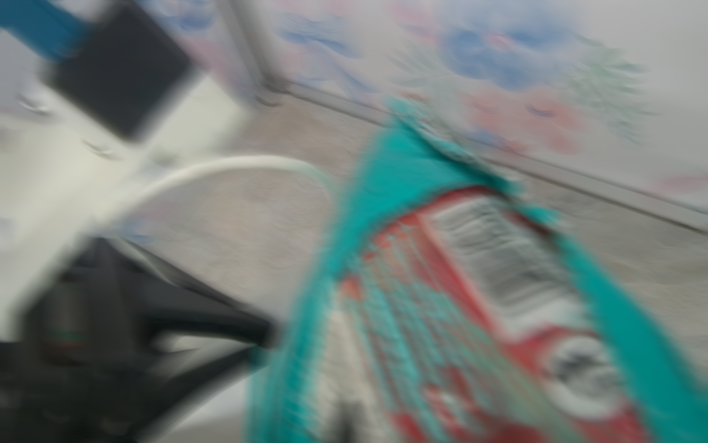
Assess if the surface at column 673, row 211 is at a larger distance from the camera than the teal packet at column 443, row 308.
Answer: Yes.
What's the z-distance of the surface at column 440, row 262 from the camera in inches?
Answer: 3.2
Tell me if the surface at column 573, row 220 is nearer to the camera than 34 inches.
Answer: Yes.
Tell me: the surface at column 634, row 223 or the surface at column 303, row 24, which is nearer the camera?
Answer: surface at column 634, row 223
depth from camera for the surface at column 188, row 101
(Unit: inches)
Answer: 4.7
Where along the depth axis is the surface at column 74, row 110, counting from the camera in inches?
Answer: 4.2
